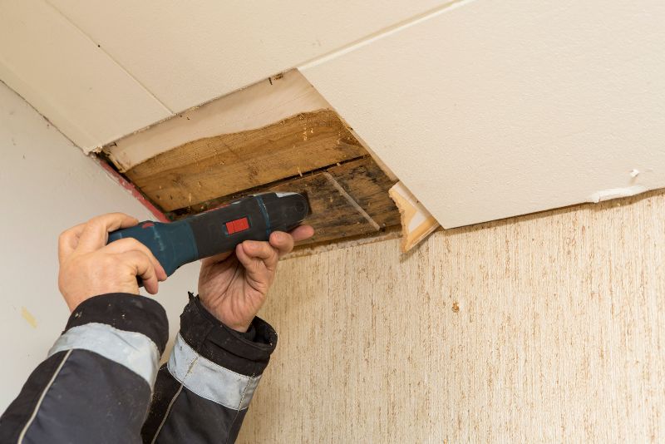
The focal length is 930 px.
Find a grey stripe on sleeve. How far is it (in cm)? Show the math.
Position in the image: (114, 347)
Opposite edges: (62, 334), (159, 361)
Apparent span = √((159 − 62)² + (361 − 334)²) = 101 px
True span ≈ 12.8 cm
Depth = focal length × true span ÷ apparent span = 930 × 12.8 ÷ 101 = 117.9 cm
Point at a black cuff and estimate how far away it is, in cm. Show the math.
Position in the image: (125, 315)
Opposite edges: (76, 307), (168, 323)
Apparent span = √((168 − 76)² + (323 − 307)²) = 93 px
True span ≈ 12.2 cm
Depth = focal length × true span ÷ apparent span = 930 × 12.2 ÷ 93 = 122.0 cm
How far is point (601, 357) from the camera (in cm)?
132.0
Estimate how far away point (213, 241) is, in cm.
145.3
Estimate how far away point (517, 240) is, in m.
1.45
